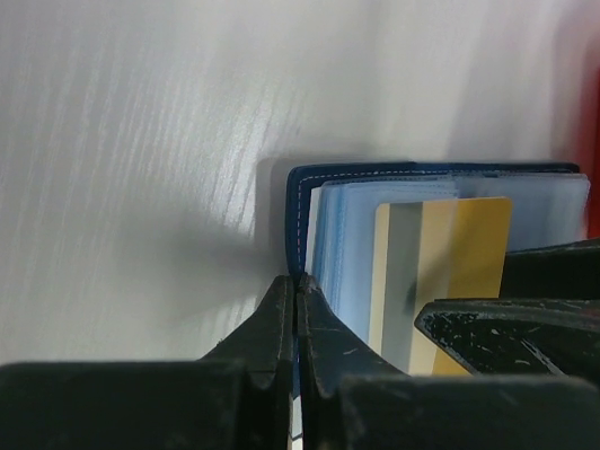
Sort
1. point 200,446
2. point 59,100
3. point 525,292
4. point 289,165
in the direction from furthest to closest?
point 525,292, point 289,165, point 59,100, point 200,446

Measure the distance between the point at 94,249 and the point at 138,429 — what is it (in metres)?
0.10

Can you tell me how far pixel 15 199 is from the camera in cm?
11.0

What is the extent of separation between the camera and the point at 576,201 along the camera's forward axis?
0.19m

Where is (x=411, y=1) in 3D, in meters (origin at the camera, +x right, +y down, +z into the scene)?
(0.037, -0.075, 0.148)

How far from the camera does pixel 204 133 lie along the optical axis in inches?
5.04

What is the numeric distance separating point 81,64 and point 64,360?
3.24 inches

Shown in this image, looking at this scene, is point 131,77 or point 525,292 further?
point 525,292

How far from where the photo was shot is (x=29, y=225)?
4.44 inches

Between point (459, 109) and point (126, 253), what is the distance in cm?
13.2

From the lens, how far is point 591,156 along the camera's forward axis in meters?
0.22

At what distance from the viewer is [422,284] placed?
16.4cm

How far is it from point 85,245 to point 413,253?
4.22 inches

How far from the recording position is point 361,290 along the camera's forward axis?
0.506ft

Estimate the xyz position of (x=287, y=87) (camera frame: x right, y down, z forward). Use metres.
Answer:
(-0.004, -0.042, 0.136)

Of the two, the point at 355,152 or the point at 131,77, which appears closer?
the point at 131,77

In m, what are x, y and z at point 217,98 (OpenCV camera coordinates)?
(-0.024, -0.036, 0.127)

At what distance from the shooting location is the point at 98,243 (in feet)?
0.40

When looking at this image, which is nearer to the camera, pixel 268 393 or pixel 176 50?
pixel 268 393

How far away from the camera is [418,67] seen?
157 mm

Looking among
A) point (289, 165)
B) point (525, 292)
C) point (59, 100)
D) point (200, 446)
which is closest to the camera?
point (200, 446)

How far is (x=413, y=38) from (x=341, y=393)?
146mm

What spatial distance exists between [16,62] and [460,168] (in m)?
0.15
